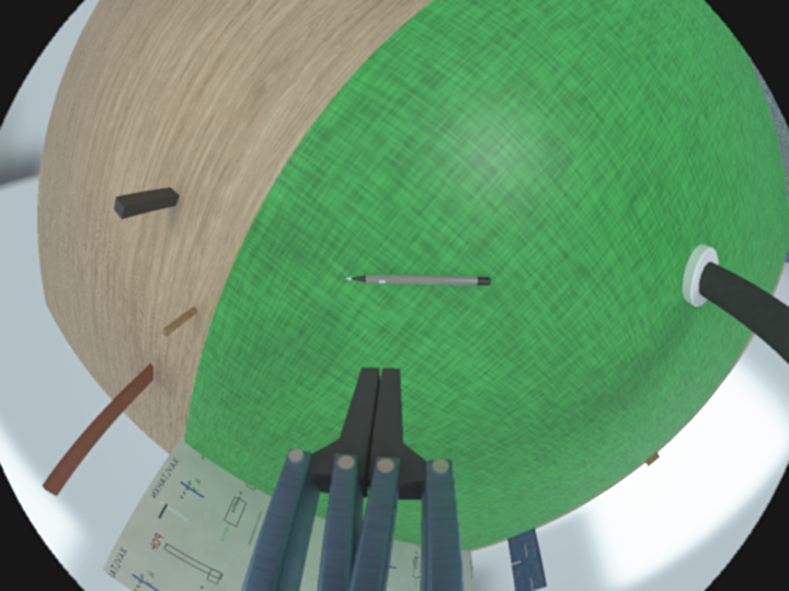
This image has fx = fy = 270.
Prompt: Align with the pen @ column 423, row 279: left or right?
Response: Hmm, right.

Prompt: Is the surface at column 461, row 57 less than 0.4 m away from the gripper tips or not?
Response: Yes

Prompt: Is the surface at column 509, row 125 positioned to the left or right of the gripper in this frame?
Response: Confirmed: right.

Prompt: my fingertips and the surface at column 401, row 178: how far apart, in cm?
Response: Estimated at 16.3 cm.

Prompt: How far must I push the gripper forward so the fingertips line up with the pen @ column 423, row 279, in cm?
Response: Roughly 13.1 cm.

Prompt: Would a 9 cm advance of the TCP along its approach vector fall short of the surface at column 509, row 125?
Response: Yes

